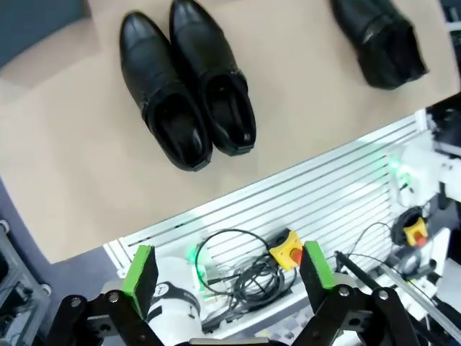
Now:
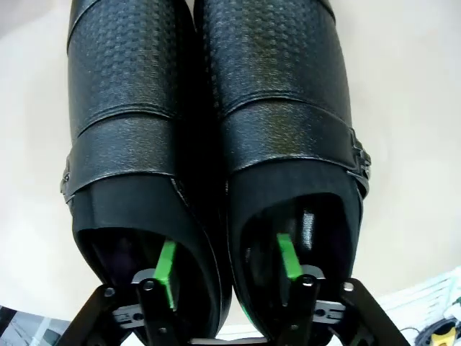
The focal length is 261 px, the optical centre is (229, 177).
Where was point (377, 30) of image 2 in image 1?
[245, 27]
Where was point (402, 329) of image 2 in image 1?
[370, 225]
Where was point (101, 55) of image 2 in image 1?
[146, 60]
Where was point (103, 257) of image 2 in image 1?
[160, 123]
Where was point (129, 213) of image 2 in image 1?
[172, 94]
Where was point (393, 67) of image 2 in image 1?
[257, 40]
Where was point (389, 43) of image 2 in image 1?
[252, 30]
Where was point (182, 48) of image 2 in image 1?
[172, 54]
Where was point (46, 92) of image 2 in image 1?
[105, 87]
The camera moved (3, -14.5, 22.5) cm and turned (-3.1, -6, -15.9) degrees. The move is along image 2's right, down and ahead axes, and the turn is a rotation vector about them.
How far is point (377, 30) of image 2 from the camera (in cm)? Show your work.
Match in image 1: (245, 27)
Lens distortion: too large to triangulate
Depth: about 15.1 cm
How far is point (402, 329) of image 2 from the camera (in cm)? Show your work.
Match in image 1: (370, 225)
Lens distortion: too large to triangulate
Depth: about 48.1 cm
